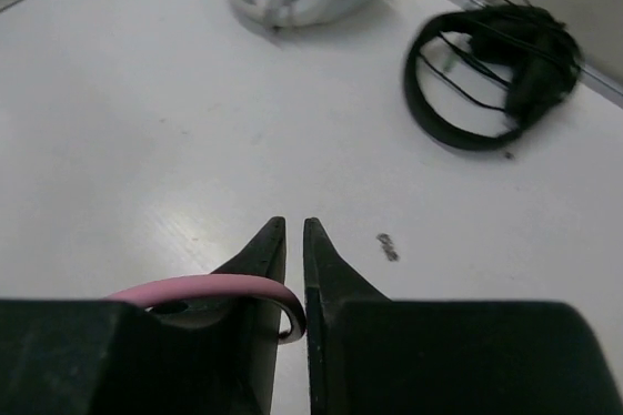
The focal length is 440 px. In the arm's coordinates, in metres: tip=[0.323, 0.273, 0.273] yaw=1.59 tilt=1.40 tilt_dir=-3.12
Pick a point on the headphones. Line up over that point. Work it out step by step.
Headphones: pixel (521, 38)
Where the gripper would land: (305, 344)
Offset right in the image ≈ 0.222 m
Offset up in the image ≈ 0.288 m
Image right, in the arm's axes = (cos(yaw), sin(yaw)) = (cos(1.59), sin(1.59)) = (-0.019, 1.000)
Image up, in the arm's axes = (-sin(yaw), cos(yaw)) = (-1.000, -0.019)
Move = offset right * image right + offset up * image up = 0.222 * (-0.019, 1.000) + 0.288 * (-1.000, -0.019) = (-0.292, 0.217) m
New position = tip + move = (0.323, 0.273) + (-0.292, 0.217) = (0.031, 0.490) m
Length of the move = sqrt((-0.292)^2 + 0.217^2) = 0.364 m
Lined up already (within 0.02 m)? 0.364 >= 0.02, so no
